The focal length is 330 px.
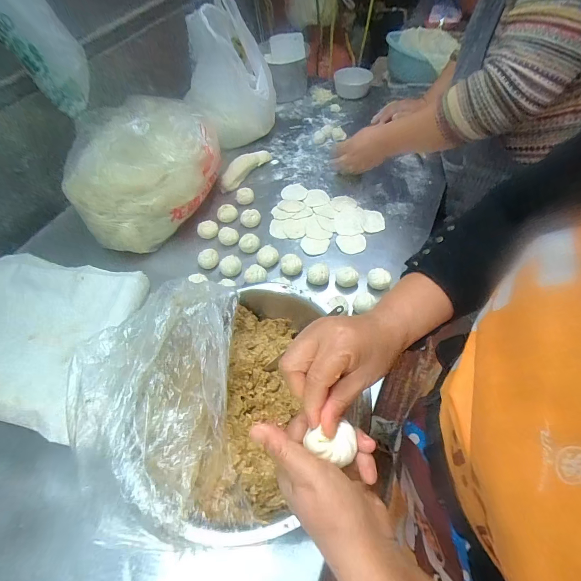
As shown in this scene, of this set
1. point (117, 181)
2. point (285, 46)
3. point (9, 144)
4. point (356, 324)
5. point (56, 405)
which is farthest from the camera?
point (285, 46)

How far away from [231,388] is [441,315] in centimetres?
29.3

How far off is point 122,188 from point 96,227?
0.096 metres

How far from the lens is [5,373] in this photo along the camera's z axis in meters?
0.498

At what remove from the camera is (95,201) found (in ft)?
1.956

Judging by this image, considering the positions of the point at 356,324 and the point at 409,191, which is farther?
the point at 409,191

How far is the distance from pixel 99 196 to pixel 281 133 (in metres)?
0.541

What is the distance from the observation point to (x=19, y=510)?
0.437m

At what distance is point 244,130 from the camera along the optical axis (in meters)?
0.835

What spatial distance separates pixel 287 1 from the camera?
126.4 centimetres

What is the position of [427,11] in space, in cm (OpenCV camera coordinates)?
(58.8, -119.8, 141.5)

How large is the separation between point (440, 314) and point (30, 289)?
66.5cm

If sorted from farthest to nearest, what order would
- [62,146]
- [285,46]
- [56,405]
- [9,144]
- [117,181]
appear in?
1. [285,46]
2. [62,146]
3. [9,144]
4. [117,181]
5. [56,405]

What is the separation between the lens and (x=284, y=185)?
31.77 inches

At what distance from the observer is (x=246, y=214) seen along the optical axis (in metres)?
0.708

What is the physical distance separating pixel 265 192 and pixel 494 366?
671mm

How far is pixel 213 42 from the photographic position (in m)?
0.699

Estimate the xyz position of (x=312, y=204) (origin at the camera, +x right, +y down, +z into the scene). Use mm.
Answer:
(51, -197, 753)

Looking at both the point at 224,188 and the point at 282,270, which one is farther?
the point at 224,188

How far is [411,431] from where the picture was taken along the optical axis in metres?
0.396

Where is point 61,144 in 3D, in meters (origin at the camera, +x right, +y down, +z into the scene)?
(-0.503, -0.321, 0.724)

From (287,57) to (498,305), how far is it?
1059mm
